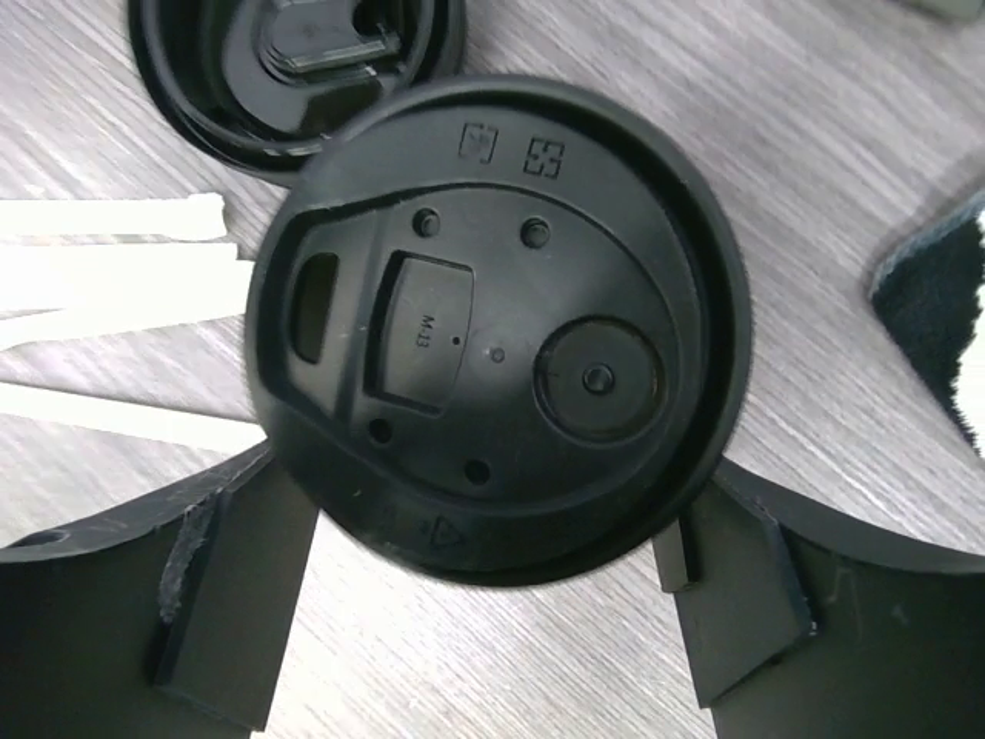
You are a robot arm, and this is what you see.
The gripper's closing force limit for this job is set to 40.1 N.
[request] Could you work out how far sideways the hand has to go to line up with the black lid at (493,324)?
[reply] right by 0.3 cm
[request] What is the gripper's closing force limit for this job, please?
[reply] 40.1 N
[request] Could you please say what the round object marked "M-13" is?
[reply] It is a black plastic lid for a drinking cup.
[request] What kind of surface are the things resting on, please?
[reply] A grey, wood-grain surface
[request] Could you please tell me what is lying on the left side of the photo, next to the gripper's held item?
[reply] Several thin white strips or sticks are lying to the left of the black lid.
